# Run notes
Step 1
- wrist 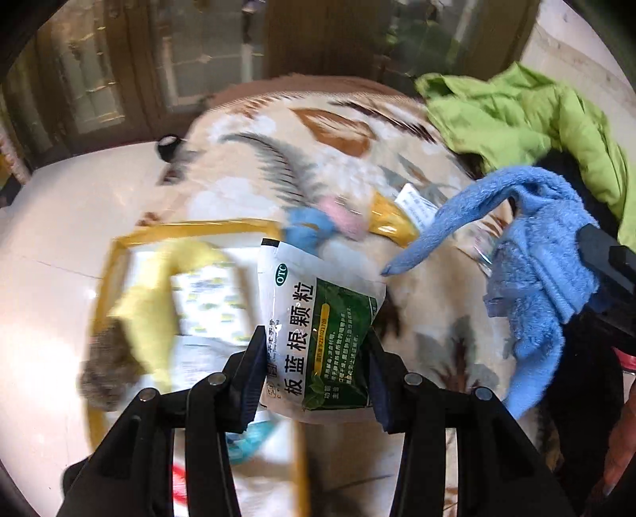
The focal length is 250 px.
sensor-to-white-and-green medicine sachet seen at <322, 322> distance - 3.9 inches
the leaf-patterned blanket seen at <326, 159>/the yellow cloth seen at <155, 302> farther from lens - The leaf-patterned blanket
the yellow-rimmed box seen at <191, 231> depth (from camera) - 8.0 inches
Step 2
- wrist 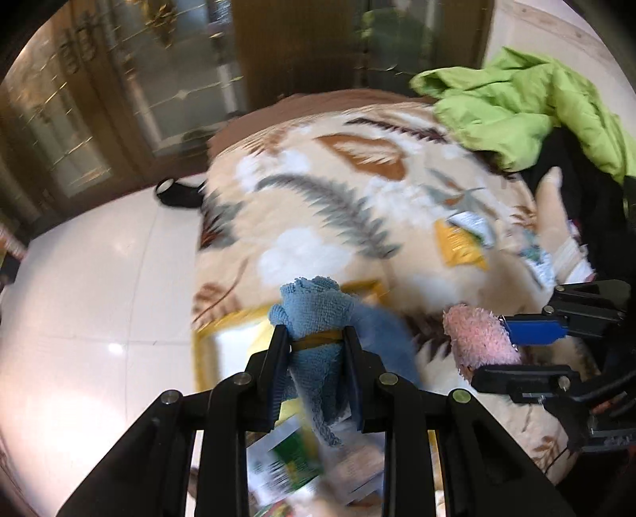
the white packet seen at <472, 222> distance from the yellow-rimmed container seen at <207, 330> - 13.2 inches
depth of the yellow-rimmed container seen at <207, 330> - 8.4 inches
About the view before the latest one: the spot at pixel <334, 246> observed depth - 10.2 inches
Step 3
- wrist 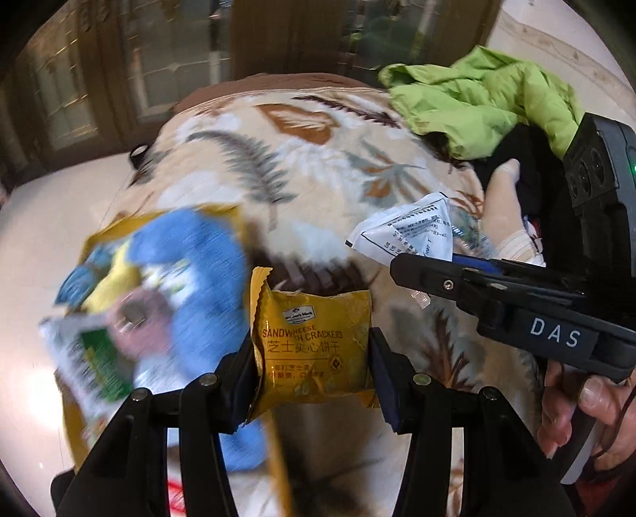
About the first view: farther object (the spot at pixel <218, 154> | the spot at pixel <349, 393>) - The spot at pixel <218, 154>
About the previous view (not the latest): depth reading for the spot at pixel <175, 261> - 30.3 inches
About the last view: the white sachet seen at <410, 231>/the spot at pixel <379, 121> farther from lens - The spot at pixel <379, 121>
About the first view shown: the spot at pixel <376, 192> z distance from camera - 10.6 inches
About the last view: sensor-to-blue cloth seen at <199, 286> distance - 5.6 inches
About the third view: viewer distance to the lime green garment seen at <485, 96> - 13.0 inches
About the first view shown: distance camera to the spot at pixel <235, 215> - 10.2 inches
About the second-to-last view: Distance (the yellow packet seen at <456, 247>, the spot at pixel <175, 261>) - 33.1 inches
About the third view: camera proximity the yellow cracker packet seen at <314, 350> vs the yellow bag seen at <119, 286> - The yellow cracker packet
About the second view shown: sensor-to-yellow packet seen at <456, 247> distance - 9.7 inches
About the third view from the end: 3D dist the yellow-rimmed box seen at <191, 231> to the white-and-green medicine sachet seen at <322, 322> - 6.5 inches
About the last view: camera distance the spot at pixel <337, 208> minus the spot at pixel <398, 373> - 7.6 inches
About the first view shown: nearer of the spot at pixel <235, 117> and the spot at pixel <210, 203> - The spot at pixel <210, 203>
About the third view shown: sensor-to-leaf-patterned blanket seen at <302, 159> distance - 12.0 inches
